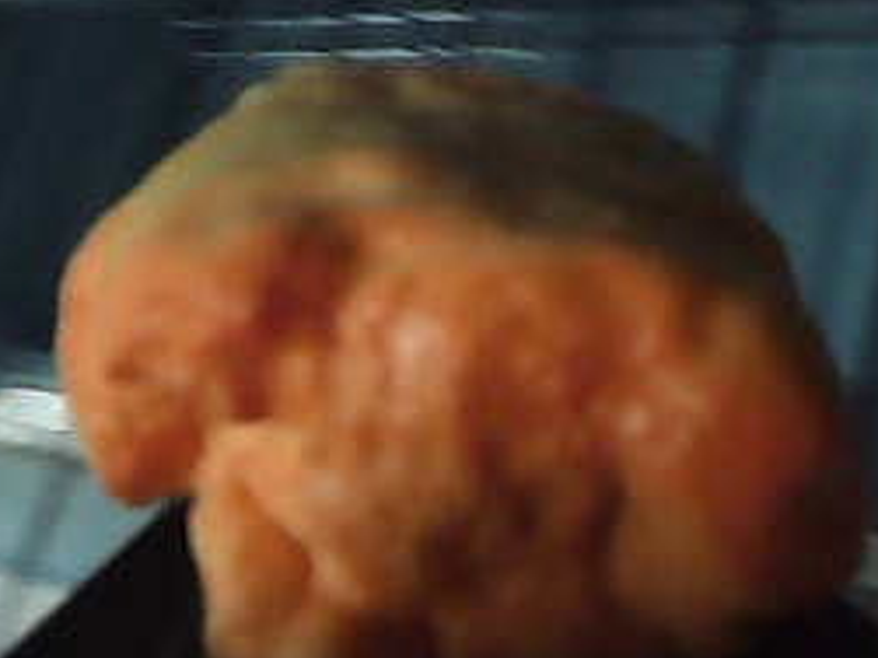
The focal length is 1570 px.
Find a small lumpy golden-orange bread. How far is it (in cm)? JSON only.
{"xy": [470, 358], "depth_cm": 8.1}
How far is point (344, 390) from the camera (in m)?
0.083
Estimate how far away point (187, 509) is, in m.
0.103
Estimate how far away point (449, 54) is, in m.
0.316
